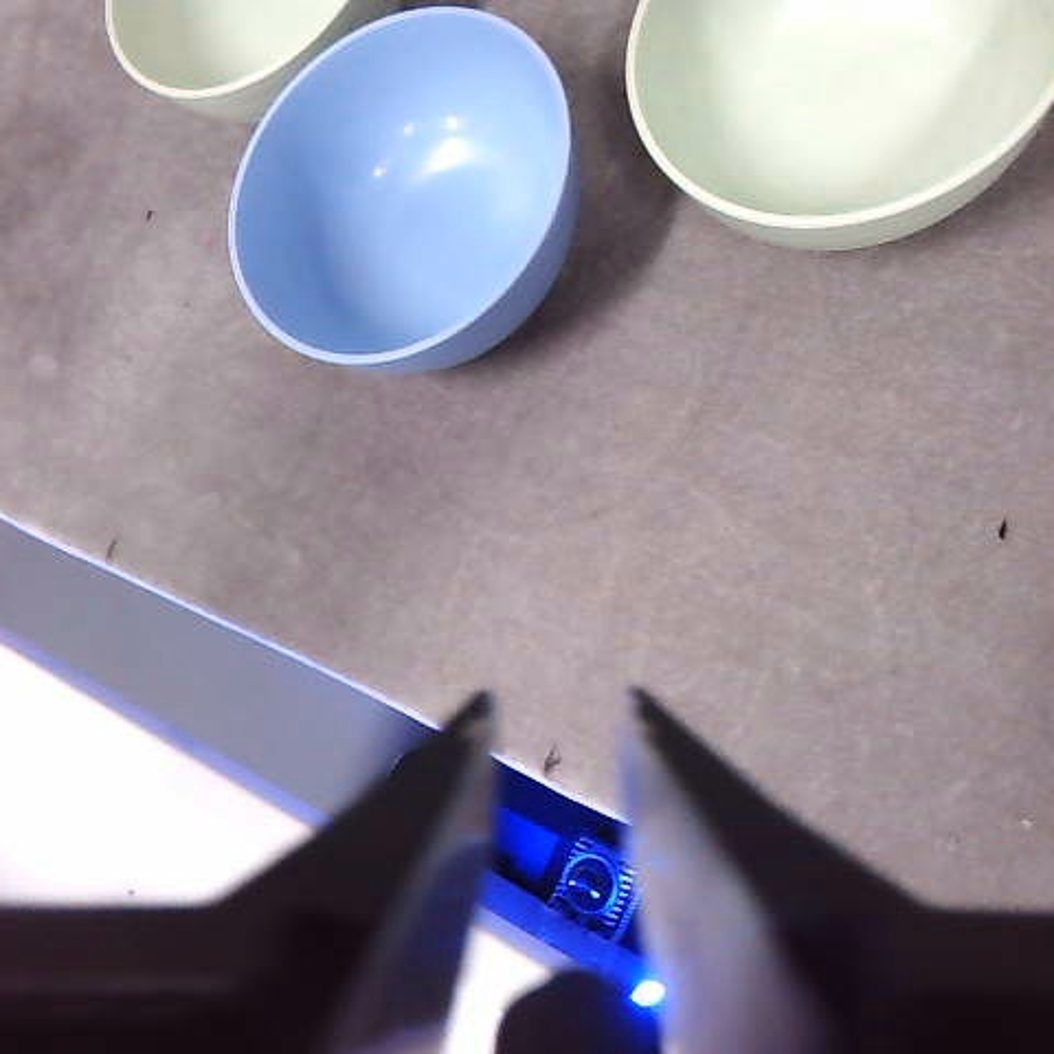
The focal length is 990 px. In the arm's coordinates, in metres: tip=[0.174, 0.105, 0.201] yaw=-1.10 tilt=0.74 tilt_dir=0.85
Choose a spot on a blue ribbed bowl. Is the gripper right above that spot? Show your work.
Blue ribbed bowl: at (400, 187)
Spot straight below the gripper: (758, 789)
Gap right in the picture ≈ -0.130 m
Gap up in the picture ≈ 0.240 m
Picture right, in the arm's axes = (cos(yaw), sin(yaw)) = (cos(-1.10), sin(-1.10)) = (0.454, -0.891)
Picture up, in the arm's axes = (-sin(yaw), cos(yaw)) = (0.891, 0.454)
Move = gap right × picture right + gap up × picture up = -0.130 × (0.454, -0.891) + 0.240 × (0.891, 0.454) = (0.155, 0.225) m
Goal = tip + move = (0.174, 0.105) + (0.155, 0.225) = (0.329, 0.330) m
Distance to move = √(0.155² + 0.225²) = 0.273 m
Lined up (within 0.02 m)? 0.273 ≥ 0.02, so no
